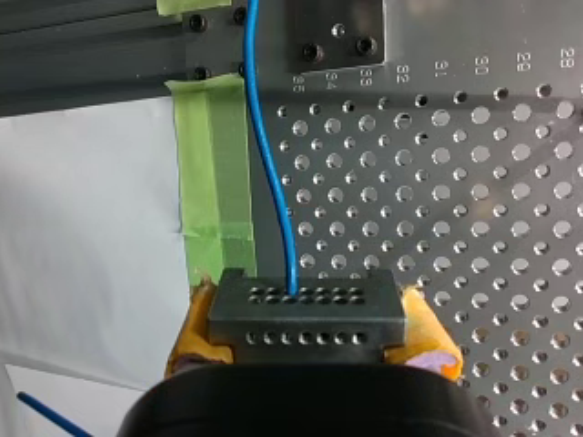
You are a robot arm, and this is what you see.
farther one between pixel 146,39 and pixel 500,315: pixel 146,39
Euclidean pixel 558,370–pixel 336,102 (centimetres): 19.1
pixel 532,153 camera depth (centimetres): 28.2
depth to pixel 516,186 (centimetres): 28.7
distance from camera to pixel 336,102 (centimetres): 31.4
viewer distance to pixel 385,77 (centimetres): 30.2
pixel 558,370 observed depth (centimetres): 29.6
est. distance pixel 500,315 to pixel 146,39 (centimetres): 27.5
